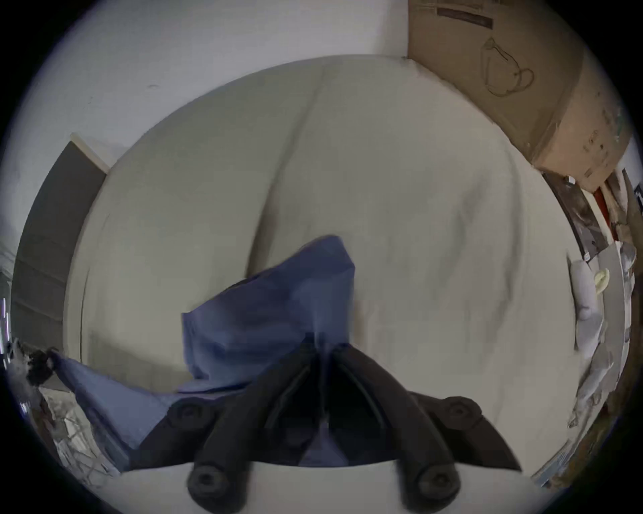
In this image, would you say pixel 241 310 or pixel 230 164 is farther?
pixel 230 164

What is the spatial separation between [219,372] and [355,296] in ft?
0.377

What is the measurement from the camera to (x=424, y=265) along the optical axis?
12.4cm

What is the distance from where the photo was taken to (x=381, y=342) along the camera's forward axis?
11.1cm

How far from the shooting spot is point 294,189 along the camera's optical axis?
162 millimetres

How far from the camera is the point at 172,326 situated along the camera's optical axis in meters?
0.133

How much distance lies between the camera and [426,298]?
116 millimetres

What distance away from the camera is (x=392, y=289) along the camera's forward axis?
0.122 m

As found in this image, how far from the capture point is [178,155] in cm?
24.4

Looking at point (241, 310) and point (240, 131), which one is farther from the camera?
point (240, 131)

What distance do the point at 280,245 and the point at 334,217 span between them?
47mm

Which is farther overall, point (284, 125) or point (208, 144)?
point (208, 144)

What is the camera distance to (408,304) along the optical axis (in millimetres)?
117

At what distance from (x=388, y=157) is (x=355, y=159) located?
0.034 m

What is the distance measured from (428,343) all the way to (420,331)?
0.036 ft

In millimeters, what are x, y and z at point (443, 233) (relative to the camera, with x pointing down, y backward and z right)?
(-19, -130, 97)

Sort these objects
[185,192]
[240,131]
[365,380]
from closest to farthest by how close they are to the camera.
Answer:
[365,380] → [185,192] → [240,131]

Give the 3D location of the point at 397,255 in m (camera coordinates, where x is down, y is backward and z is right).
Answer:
(-0.001, -0.129, 0.055)

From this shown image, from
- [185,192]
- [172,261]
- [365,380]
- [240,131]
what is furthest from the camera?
[240,131]

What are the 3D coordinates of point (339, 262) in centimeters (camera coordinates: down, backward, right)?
(0.3, -13.1, 1.3)

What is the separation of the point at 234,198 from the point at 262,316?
11.8 centimetres

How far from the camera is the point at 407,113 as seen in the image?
0.631ft

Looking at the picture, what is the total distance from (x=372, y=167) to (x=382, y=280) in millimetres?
106
